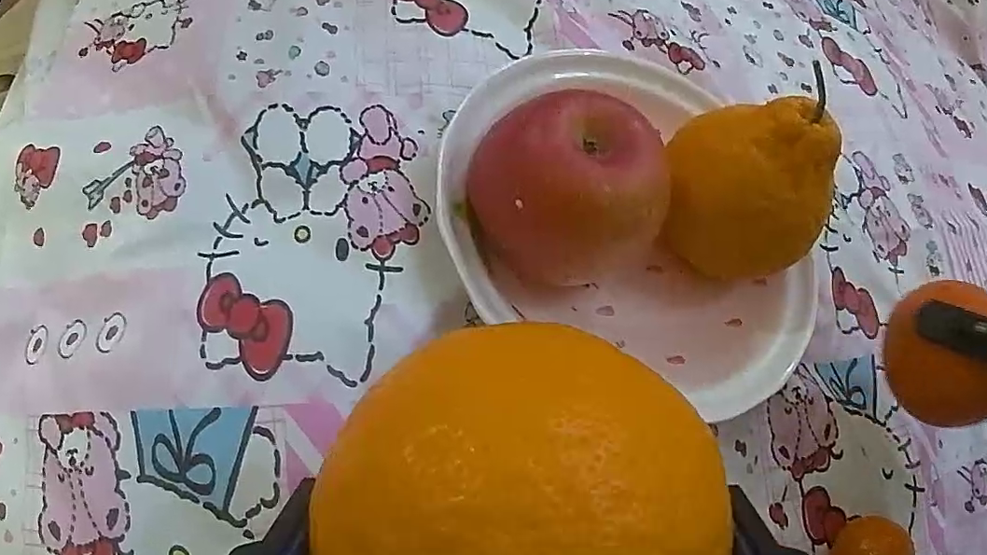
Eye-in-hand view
1. Sliding the white plate near (726, 341) straight sideways out of the frame, which way is the shorter trip, right or left?
Right.
2. First claim: the medium orange near (523, 526) is nearer the camera than the red apple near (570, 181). Second claim: the red apple is nearer the camera than the medium orange near (523, 526). Which is false, the second claim or the first claim?
The second claim.
